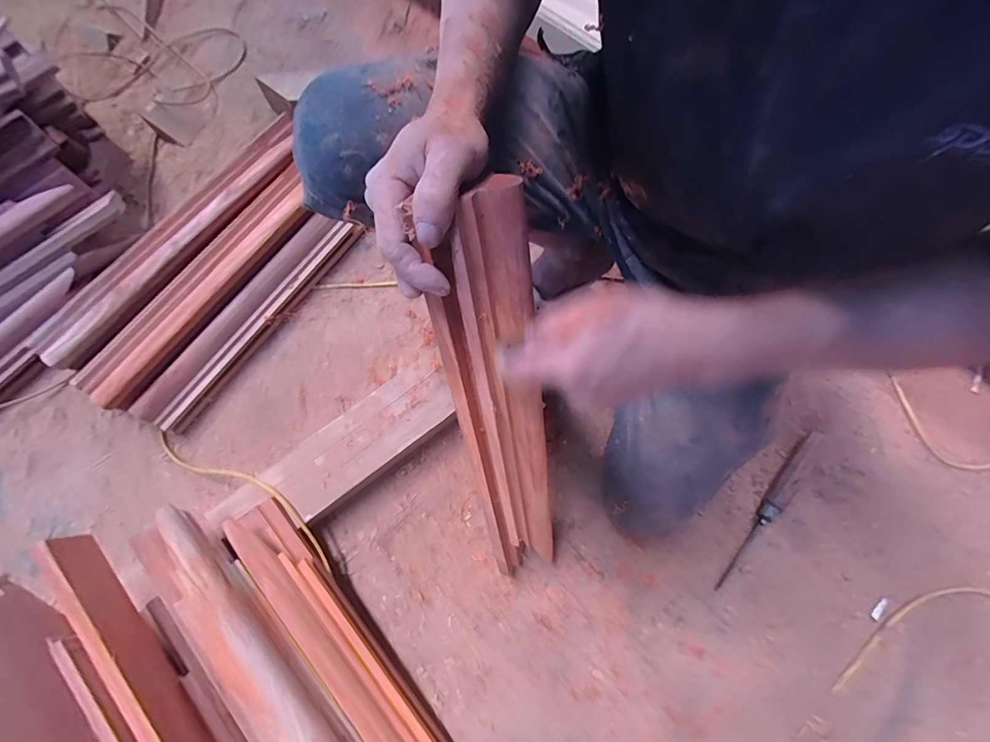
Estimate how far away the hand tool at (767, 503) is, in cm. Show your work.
Opposite edges: (820, 432), (715, 590)
True size parallel to the image plane: about 28.6 cm
Size in pixels = sqrt((820 - 715)^2 + (590 - 432)^2) = 190 px
Focal length: about 430 px
Distance from the camera = focal length * true size / size in pixels = 430 * 28.6 / 190 = 64.7 cm
